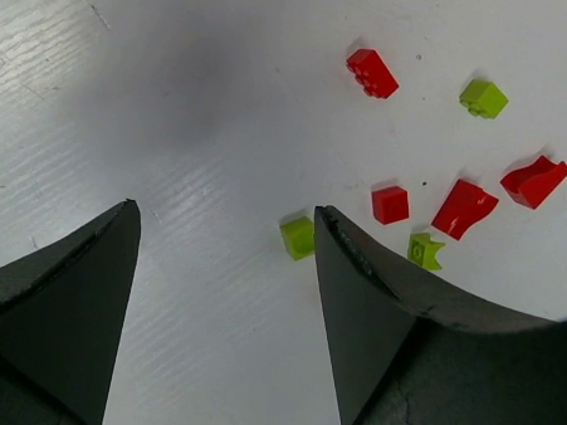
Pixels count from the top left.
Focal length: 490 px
Prompt: As a diptych made by cutting this image in two, which panel shows the small red lego at (468,204), left or right?
Response: right

Prompt: Suppose a fan blew on the small red lego at (468,204) from the side that faces away from the centre of the picture. Which way would it get pushed, right or left?
Response: left

